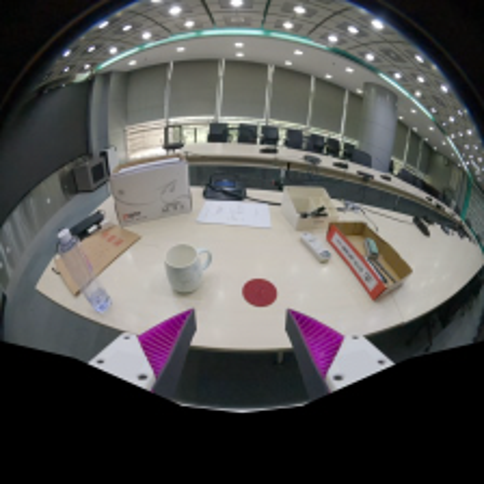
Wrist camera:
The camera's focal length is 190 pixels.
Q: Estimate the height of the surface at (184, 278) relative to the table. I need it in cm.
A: 6.4 centimeters.
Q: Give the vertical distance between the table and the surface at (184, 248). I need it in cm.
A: 9.1 centimeters.
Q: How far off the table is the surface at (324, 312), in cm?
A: 0.0 centimeters.
